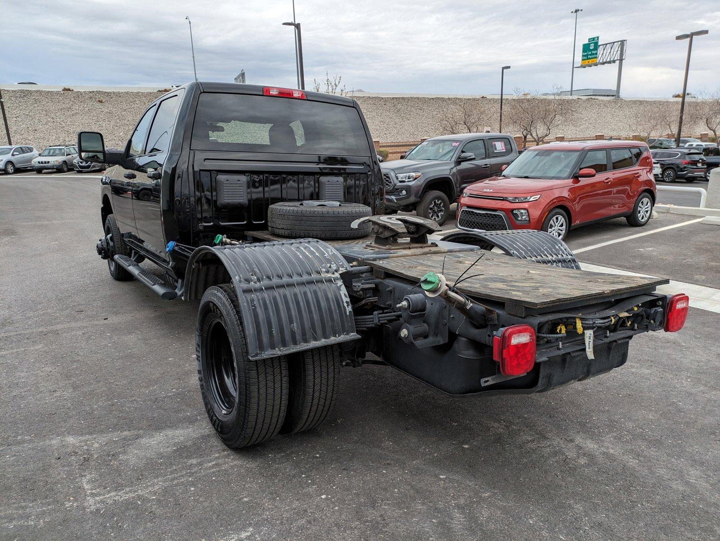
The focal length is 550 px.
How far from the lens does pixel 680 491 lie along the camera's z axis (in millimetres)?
2768

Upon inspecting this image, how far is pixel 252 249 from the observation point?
3.16m

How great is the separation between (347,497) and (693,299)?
5152 millimetres

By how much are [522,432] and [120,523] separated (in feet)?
7.40

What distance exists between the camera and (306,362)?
9.70 feet

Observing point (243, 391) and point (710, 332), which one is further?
point (710, 332)

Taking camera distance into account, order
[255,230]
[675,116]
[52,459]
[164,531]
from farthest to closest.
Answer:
[675,116] → [255,230] → [52,459] → [164,531]

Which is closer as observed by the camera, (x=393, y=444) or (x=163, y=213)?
(x=393, y=444)

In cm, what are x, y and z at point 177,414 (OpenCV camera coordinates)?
(-119, 94, 362)

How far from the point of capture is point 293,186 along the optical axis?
4875mm

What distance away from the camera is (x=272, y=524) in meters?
2.51

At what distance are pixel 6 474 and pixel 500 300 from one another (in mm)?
2701

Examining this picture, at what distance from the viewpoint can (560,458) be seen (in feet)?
10.1

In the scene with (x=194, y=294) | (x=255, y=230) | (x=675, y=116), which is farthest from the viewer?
(x=675, y=116)

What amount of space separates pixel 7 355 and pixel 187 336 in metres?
1.44

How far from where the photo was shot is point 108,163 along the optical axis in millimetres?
6199

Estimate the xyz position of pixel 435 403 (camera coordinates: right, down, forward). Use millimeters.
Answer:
(513, 905, 3768)

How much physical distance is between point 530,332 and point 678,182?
26.2 meters

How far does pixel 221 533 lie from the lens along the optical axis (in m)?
2.46

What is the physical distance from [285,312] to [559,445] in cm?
178

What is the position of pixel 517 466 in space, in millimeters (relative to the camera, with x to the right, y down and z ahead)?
(853, 1059, 2994)

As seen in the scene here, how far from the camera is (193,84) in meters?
4.61
